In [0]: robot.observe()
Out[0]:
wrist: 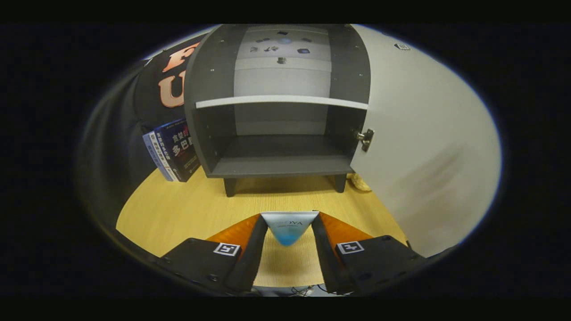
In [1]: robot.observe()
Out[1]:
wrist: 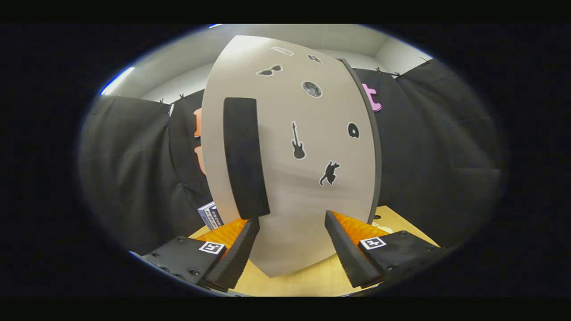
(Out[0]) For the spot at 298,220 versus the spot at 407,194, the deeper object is the spot at 407,194.
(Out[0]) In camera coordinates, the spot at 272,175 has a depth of 14 inches.
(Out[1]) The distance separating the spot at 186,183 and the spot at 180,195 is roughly 5 inches.
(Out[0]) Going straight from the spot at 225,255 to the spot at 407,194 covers 11 inches.
